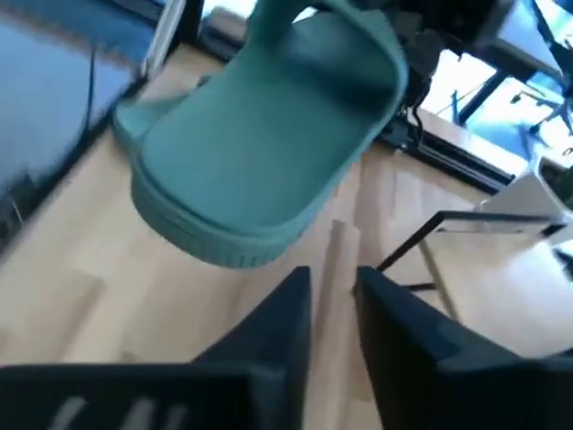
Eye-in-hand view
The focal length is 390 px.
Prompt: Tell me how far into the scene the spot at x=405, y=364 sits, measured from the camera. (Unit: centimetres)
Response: roughly 6.9cm

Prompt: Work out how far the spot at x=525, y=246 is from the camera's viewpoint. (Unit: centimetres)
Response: roughly 43.6cm

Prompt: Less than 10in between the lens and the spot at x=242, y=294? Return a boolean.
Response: false

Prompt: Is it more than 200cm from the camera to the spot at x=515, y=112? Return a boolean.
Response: true

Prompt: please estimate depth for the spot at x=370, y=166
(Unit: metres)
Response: roughly 0.654m

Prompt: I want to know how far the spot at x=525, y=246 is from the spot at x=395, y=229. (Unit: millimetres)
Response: roughly 189mm

